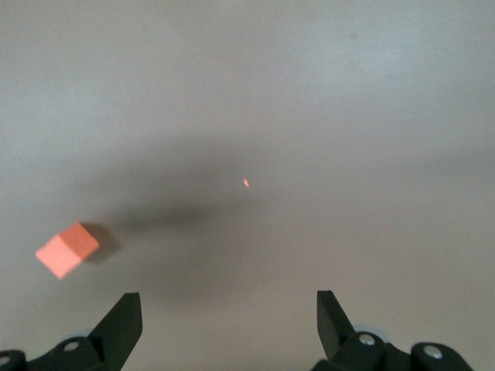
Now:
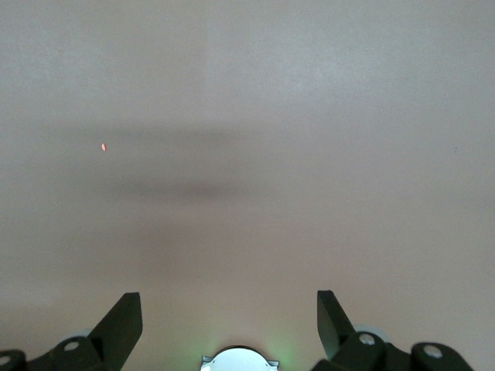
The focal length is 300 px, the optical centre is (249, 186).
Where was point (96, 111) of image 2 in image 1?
[234, 146]
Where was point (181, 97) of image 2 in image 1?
[330, 113]
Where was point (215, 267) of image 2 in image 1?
[377, 294]
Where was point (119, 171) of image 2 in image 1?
[263, 206]
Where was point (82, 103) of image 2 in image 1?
[219, 140]
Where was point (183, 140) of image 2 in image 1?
[335, 161]
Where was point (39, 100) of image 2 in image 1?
[172, 146]
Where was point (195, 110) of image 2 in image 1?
[346, 125]
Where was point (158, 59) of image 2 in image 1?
[301, 77]
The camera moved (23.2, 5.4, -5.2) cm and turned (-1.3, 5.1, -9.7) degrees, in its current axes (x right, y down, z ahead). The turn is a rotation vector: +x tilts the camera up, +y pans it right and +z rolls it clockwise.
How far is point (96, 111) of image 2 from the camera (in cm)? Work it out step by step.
Same point in image 1: (234, 146)
Lens distortion: small
Corrected for the turn = (234, 146) rotated by (1.3, -5.1, 9.7) degrees = (215, 135)
Shift in x = 215 − 96 = 119 px
Pixels from centre = 215 − 249 = -34 px
Depth = (focal length × move right − pixels from centre × move ahead) / shift = (300 × 23.2 − (-34) × (-5.2)) / 119 = (6960 − 176.8) / 119 = 6783.2 / 119 = 57.0 cm
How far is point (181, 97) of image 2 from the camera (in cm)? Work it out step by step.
Same point in image 1: (330, 113)
Lens distortion: small
Corrected for the turn = (330, 113) rotated by (1.3, -5.1, 9.7) degrees = (314, 120)
Shift in x = 314 − 181 = 133 px
Pixels from centre = 314 − 249 = 65 px
Depth = (focal length × move right − pixels from centre × move ahead) / shift = (300 × 23.2 − 65 × (-5.2)) / 133 = (6960 − (-338)) / 133 = 7298 / 133 = 54.9 cm
